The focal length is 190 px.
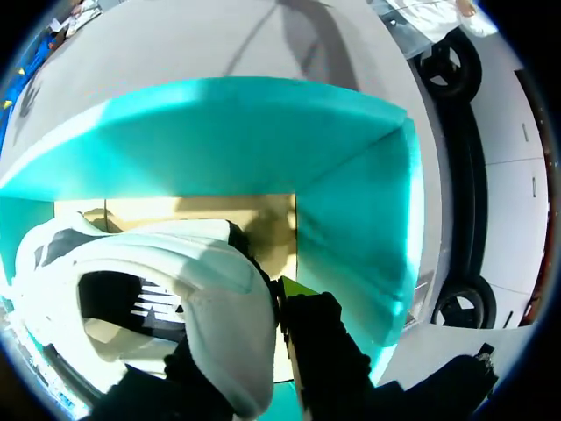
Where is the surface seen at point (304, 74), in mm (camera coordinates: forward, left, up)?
(185, -38, 170)

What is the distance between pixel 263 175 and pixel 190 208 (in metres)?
0.10

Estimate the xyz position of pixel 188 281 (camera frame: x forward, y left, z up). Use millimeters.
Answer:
(62, 32, -27)

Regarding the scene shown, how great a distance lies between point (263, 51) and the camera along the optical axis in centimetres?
17.6

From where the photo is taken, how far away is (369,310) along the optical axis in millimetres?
66

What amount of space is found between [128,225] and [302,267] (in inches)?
7.34

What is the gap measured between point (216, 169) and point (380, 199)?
76 millimetres

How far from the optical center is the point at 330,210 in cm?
10.7

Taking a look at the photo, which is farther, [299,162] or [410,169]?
[299,162]

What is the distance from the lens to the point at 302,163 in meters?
0.09

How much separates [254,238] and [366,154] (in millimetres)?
131

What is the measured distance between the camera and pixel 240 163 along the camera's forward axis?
8.4cm

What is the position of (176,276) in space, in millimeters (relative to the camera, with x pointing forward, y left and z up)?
(63, 38, -26)

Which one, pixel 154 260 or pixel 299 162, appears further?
pixel 299 162

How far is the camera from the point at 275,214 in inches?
6.95

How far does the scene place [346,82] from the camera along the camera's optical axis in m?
0.20

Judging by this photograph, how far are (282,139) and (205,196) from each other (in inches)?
4.89

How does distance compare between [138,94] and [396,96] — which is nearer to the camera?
[138,94]

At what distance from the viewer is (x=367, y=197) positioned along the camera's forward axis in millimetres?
70

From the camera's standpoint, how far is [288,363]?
183 mm

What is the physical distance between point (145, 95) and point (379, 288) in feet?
0.34

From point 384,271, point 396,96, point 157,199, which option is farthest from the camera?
point 396,96

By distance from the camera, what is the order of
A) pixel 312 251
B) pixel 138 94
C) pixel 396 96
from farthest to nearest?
pixel 396 96 → pixel 312 251 → pixel 138 94
